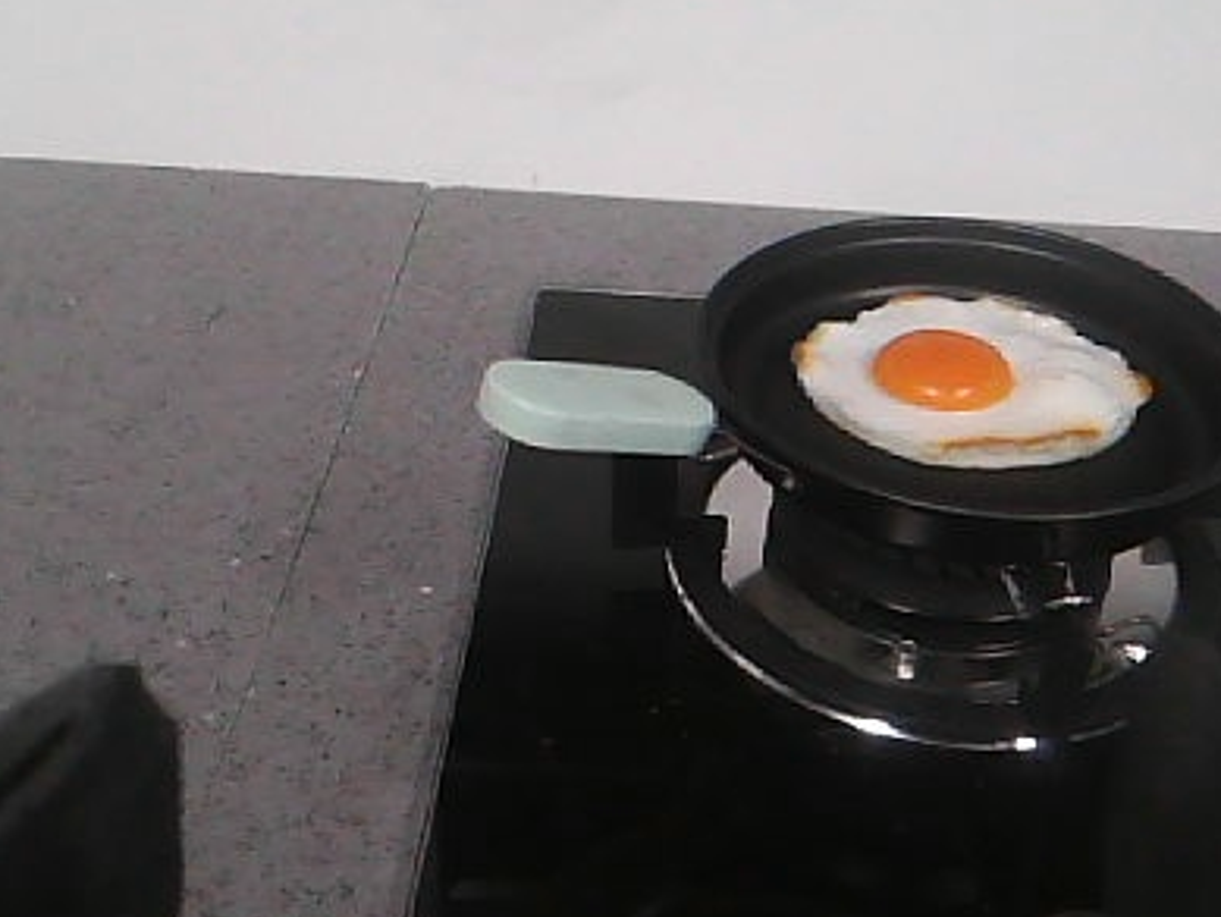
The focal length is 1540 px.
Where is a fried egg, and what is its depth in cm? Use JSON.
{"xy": [977, 384], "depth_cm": 45.4}
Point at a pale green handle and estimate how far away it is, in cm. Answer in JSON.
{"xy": [550, 403], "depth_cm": 36.6}
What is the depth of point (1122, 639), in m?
0.47
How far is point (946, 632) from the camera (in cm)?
45.1
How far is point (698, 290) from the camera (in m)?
0.66
